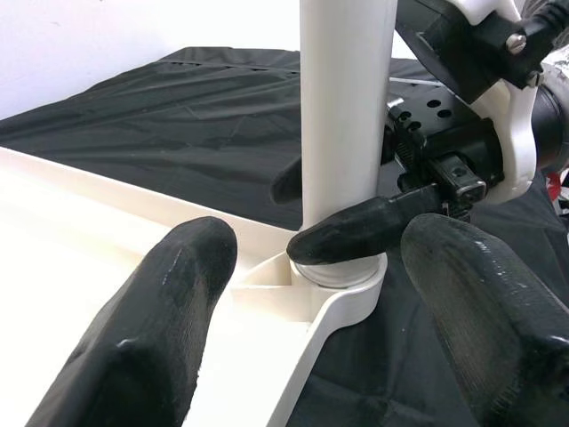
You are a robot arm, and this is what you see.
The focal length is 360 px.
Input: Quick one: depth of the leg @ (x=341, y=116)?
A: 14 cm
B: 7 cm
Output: A
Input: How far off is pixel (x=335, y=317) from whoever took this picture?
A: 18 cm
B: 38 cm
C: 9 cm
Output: A
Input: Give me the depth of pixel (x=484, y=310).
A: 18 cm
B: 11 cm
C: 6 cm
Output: C
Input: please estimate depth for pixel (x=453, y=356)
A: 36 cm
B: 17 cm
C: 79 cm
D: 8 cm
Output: D
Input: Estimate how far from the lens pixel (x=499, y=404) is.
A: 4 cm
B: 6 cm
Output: B
